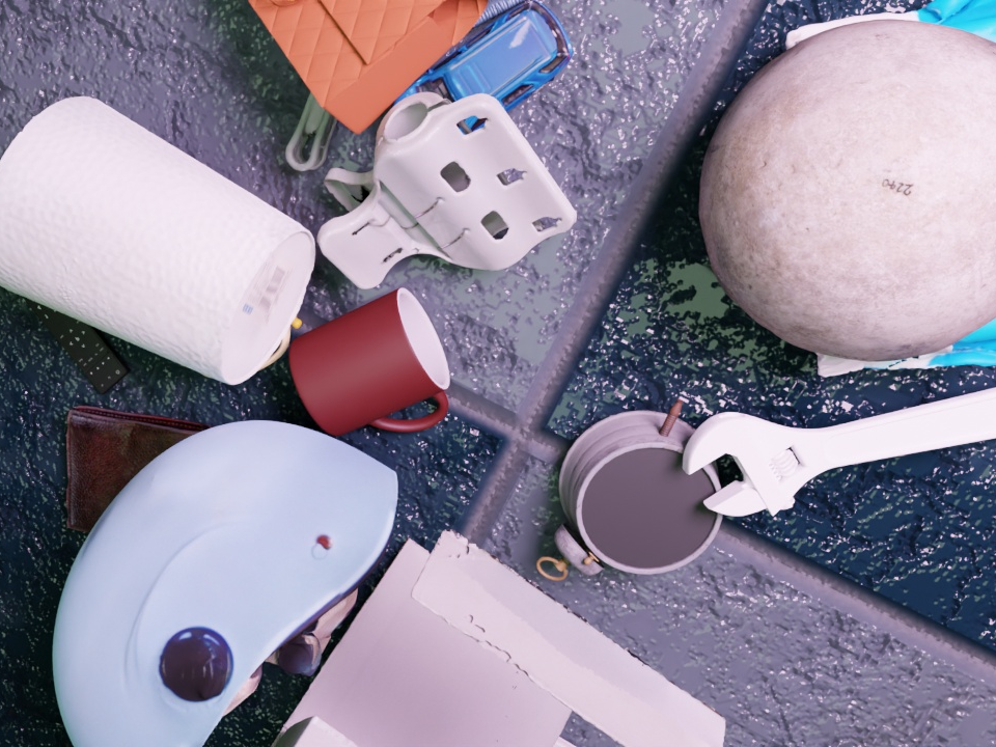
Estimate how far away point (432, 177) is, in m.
0.545
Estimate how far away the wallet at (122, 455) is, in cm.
72.1
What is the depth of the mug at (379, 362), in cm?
64.1
